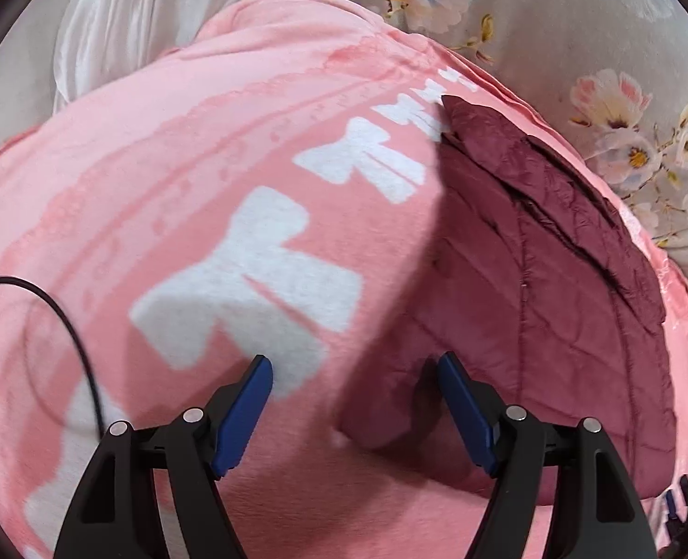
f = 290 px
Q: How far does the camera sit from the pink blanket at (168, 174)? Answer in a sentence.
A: The depth is 15.8 cm.
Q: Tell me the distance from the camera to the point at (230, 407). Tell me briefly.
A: Depth: 7.7 cm.
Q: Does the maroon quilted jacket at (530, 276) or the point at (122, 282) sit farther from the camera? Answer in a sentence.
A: The maroon quilted jacket at (530, 276) is farther.
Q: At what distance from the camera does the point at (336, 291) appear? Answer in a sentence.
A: The camera is 14.7 cm from the point at (336, 291).
